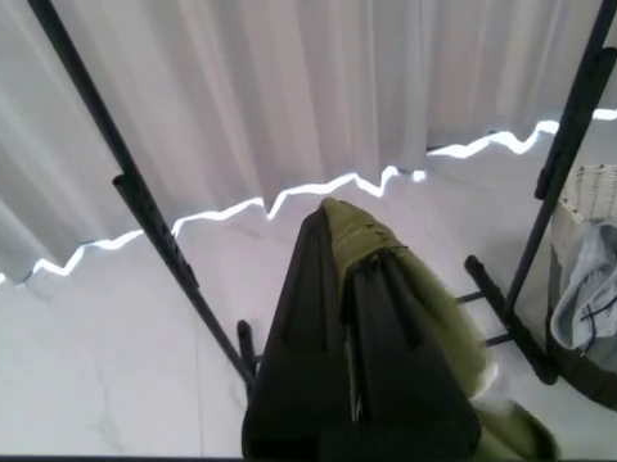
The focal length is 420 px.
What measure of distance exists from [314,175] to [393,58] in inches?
19.18

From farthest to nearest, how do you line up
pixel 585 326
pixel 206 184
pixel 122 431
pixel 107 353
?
pixel 206 184 > pixel 107 353 > pixel 122 431 > pixel 585 326

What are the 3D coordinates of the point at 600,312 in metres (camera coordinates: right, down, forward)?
(0.505, 0.141, 0.726)

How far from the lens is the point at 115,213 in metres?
1.47

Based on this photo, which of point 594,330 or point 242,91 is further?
point 242,91

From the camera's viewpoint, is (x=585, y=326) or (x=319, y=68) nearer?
(x=585, y=326)

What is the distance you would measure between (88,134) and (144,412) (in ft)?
2.71

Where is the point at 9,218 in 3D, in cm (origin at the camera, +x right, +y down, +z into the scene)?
(-97.4, -4.0, 132.2)

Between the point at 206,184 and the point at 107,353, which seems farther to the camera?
the point at 206,184

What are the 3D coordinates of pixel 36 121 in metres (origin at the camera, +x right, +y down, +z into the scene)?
(-0.787, -0.319, 1.177)

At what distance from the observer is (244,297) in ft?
4.32

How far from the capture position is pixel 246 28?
1143mm

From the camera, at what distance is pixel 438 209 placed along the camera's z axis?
1.46m

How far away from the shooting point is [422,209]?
1.47 m

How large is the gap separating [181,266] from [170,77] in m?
0.71

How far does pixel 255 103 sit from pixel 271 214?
422 mm

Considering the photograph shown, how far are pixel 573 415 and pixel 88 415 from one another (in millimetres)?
1228

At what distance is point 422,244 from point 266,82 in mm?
709

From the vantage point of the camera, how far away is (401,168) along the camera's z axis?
158.5 cm

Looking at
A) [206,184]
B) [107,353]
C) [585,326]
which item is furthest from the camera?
[206,184]

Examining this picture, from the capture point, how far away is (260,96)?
1295mm

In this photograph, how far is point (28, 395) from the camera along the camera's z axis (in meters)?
1.17

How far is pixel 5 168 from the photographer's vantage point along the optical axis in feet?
4.10
